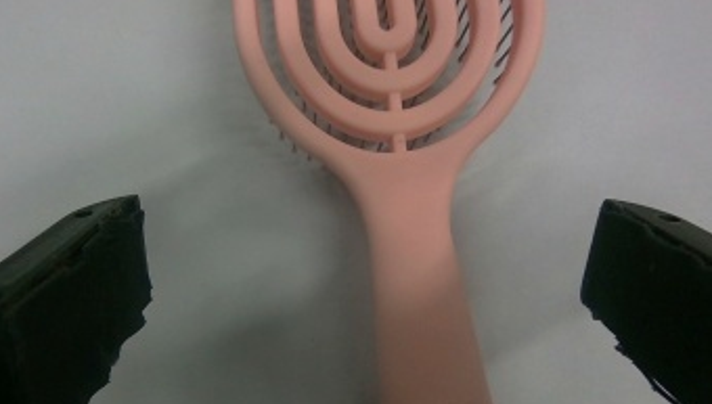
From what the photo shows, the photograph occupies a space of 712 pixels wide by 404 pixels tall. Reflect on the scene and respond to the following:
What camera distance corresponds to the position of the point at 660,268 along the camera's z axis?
0.254 ft

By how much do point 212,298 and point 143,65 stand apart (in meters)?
0.076

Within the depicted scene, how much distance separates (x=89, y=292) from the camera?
0.069 m

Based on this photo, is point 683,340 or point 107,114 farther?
point 107,114

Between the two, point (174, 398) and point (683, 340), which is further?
point (174, 398)

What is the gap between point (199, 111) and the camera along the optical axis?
0.136m

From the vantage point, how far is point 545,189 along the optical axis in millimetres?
135

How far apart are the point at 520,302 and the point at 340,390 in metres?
0.055

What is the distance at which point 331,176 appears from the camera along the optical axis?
13.4cm

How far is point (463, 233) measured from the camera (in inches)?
5.20

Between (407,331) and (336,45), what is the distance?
0.220ft

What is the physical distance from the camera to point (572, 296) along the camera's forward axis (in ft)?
0.425

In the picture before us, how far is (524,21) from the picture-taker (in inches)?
4.32

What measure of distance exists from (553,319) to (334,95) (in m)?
0.085

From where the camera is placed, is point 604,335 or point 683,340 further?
point 604,335

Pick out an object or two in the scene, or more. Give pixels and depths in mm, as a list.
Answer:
- handle (413,294): 101 mm

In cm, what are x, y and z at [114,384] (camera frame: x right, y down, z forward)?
(-6.7, 5.0, 12.0)

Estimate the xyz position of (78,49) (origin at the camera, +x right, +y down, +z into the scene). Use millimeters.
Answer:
(-89, -49, 139)
